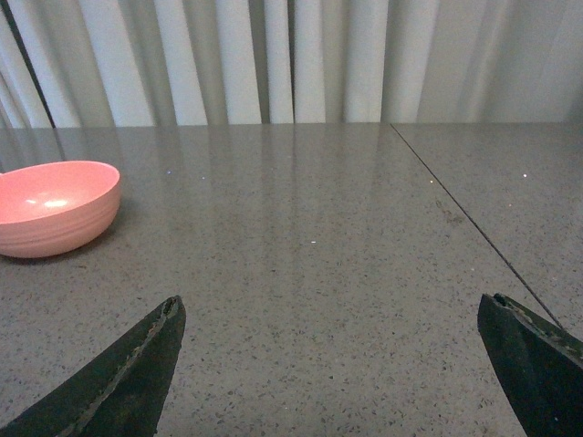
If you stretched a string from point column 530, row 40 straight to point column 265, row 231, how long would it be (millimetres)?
641 millimetres
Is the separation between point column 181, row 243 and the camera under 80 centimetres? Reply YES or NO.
YES
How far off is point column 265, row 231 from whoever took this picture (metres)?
0.360 metres
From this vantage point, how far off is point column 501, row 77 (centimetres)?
69.6 centimetres
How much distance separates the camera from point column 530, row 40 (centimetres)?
65.6 centimetres
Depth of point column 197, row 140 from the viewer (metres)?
0.623 metres
